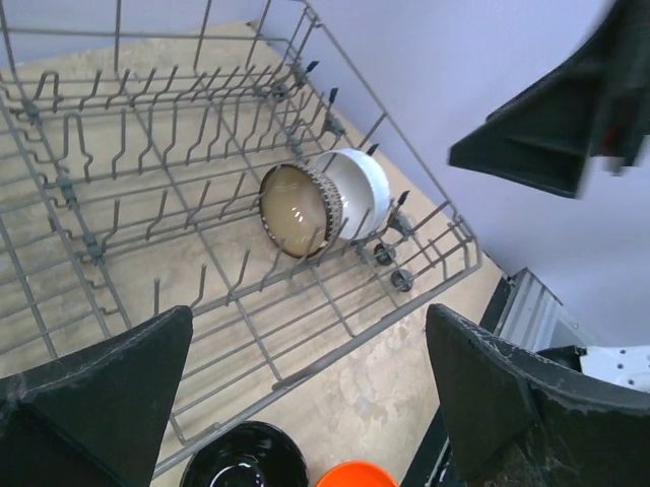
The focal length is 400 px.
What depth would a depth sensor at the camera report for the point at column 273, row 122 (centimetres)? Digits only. 65.2
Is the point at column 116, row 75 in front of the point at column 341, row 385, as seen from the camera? Nope.
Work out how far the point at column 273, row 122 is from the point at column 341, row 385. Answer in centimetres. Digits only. 42.6
